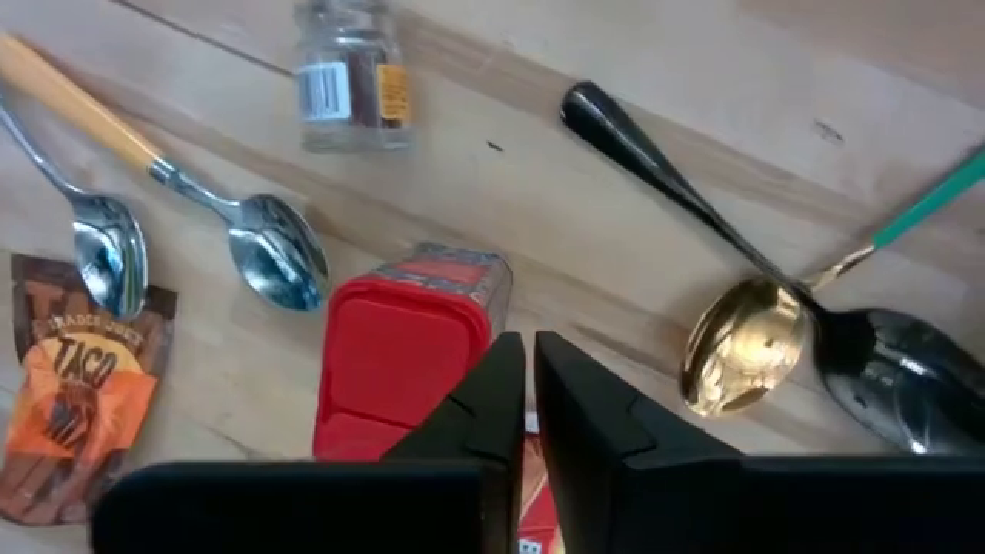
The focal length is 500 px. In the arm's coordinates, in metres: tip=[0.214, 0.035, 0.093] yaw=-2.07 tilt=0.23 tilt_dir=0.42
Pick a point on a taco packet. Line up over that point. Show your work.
Taco packet: at (73, 377)
Going straight down, the gripper lands at: (563, 265)
Offset right in the image ≈ -0.237 m
Offset up in the image ≈ -0.063 m
Image right, in the arm's axes = (cos(yaw), sin(yaw)) = (cos(-2.07), sin(-2.07)) = (-0.479, -0.878)
Image up, in the arm's axes = (-sin(yaw), cos(yaw)) = (0.878, -0.479)
Move = offset right × image right + offset up × image up = -0.237 × (-0.479, -0.878) + (-0.063) × (0.878, -0.479) = (0.058, 0.238) m
Goal = tip + move = (0.214, 0.035) + (0.058, 0.238) = (0.272, 0.273) m
Length of the move = √(0.058² + 0.238²) = 0.245 m
Lined up before moving (within 0.02 m)? 0.245 ≥ 0.02, so no
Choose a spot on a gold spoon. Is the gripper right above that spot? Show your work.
Gold spoon: at (747, 347)
Going straight down, the gripper lands at: (563, 265)
Offset right in the image ≈ 0.072 m
Offset up in the image ≈ -0.025 m
Image right, in the arm's axes = (cos(yaw), sin(yaw)) = (cos(-2.07), sin(-2.07)) = (-0.479, -0.878)
Image up, in the arm's axes = (-sin(yaw), cos(yaw)) = (0.878, -0.479)
Move = offset right × image right + offset up × image up = 0.072 × (-0.479, -0.878) + (-0.025) × (0.878, -0.479) = (-0.056, -0.051) m
Goal = tip + move = (0.214, 0.035) + (-0.056, -0.051) = (0.158, -0.016) m
Length of the move = √((-0.056)² + (-0.051)²) = 0.076 m
Lined up (within 0.02 m)? 0.076 ≥ 0.02, so no
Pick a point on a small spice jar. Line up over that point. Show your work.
Small spice jar: at (351, 76)
Going straight down, the gripper lands at: (563, 265)
Offset right in the image ≈ -0.070 m
Offset up in the image ≈ 0.070 m
Image right, in the arm's axes = (cos(yaw), sin(yaw)) = (cos(-2.07), sin(-2.07)) = (-0.479, -0.878)
Image up, in the arm's axes = (-sin(yaw), cos(yaw)) = (0.878, -0.479)
Move = offset right × image right + offset up × image up = -0.070 × (-0.479, -0.878) + 0.070 × (0.878, -0.479) = (0.095, 0.028) m
Goal = tip + move = (0.214, 0.035) + (0.095, 0.028) = (0.309, 0.063) m
Length of the move = √(0.095² + 0.028²) = 0.099 m
Lined up before moving (within 0.02 m)? 0.099 ≥ 0.02, so no
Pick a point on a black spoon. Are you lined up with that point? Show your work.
Black spoon: at (664, 176)
Going straight down, the gripper lands at: (563, 265)
Offset right in the image ≈ 0.039 m
Offset up in the image ≈ 0.037 m
Image right, in the arm's axes = (cos(yaw), sin(yaw)) = (cos(-2.07), sin(-2.07)) = (-0.479, -0.878)
Image up, in the arm's axes = (-sin(yaw), cos(yaw)) = (0.878, -0.479)
Move = offset right × image right + offset up × image up = 0.039 × (-0.479, -0.878) + 0.037 × (0.878, -0.479) = (0.014, -0.052) m
Goal = tip + move = (0.214, 0.035) + (0.014, -0.052) = (0.228, -0.017) m
Length of the move = √(0.014² + (-0.052)²) = 0.054 m
Lined up (within 0.02 m)? 0.054 ≥ 0.02, so no
